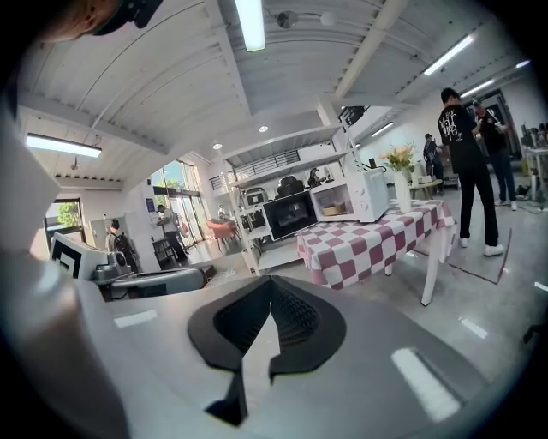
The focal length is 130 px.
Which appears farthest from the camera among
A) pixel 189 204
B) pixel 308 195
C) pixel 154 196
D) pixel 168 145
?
pixel 189 204

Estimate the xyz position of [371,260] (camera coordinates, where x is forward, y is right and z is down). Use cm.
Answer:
(44.9, 41.0, 18.5)

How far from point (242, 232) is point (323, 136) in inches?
80.01

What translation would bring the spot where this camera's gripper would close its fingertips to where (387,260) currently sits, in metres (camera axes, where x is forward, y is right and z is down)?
(0.337, 0.511, 0.142)

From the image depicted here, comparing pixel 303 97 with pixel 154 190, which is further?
pixel 154 190

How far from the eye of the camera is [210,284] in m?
1.993

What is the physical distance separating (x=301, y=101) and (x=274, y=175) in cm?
172.0

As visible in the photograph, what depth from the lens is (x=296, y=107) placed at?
2.072 m

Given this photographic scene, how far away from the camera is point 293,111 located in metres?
2.099

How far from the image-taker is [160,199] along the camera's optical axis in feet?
12.894

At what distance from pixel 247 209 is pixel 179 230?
3598mm

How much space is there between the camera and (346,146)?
1.826 metres

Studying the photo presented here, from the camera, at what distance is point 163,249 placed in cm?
332.9

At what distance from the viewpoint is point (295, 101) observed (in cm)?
201.0

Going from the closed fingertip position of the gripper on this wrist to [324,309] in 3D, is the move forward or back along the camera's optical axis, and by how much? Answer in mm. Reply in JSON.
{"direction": "back", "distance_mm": 52}

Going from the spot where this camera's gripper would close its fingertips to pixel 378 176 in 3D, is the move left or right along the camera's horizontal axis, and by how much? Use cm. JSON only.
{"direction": "right", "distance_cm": 56.7}

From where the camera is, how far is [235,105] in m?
1.855

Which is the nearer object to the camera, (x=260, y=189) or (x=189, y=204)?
(x=260, y=189)

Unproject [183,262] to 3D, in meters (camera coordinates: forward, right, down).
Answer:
(2.842, -2.307, 1.206)

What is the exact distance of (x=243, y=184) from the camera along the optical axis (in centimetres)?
187.8

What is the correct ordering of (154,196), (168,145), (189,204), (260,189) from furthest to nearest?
(189,204), (154,196), (168,145), (260,189)

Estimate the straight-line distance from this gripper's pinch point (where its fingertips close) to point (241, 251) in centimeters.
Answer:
259.6

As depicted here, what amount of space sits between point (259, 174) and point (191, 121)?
1.727 m

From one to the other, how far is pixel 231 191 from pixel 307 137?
1443 millimetres

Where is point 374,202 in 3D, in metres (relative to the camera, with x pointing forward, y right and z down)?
(0.521, 0.483, -0.063)

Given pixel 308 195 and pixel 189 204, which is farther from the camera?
pixel 189 204

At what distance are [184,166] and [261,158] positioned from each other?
5.727 metres
